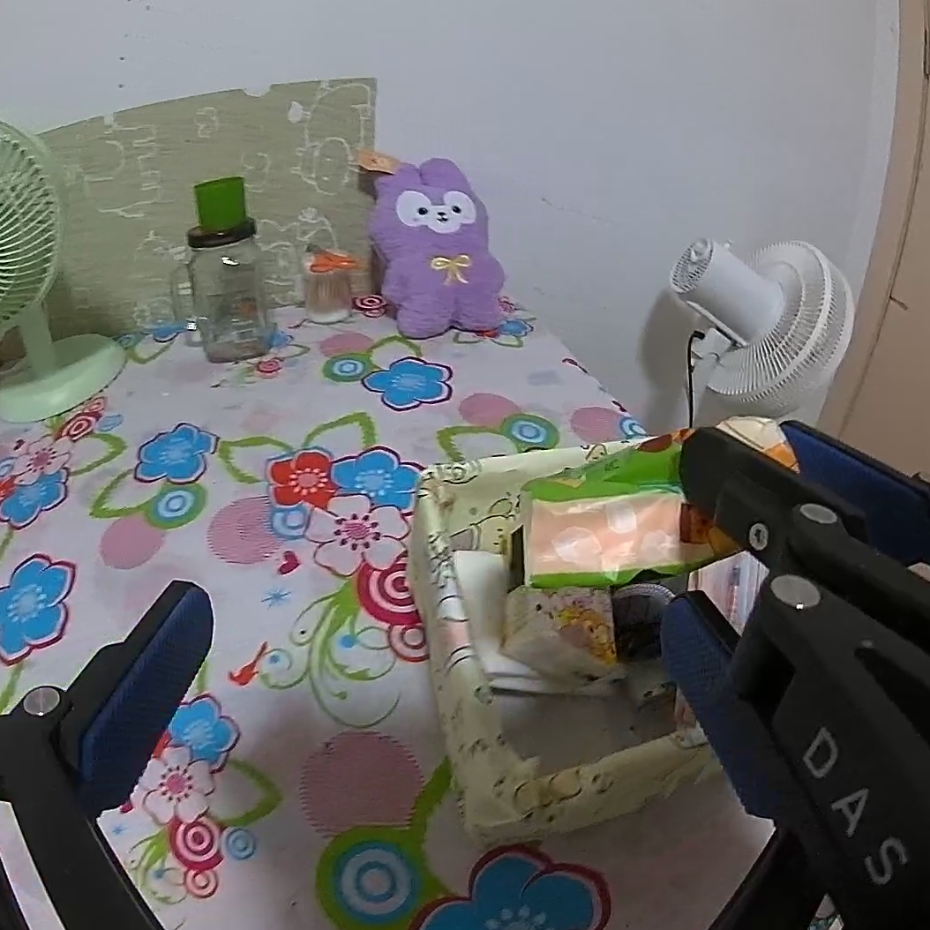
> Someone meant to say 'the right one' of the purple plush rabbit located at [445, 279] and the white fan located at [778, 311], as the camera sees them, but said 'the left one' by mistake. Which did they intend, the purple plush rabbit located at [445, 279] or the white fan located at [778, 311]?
the white fan
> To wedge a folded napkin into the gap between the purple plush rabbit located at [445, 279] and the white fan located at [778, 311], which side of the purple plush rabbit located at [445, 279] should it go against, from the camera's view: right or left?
right
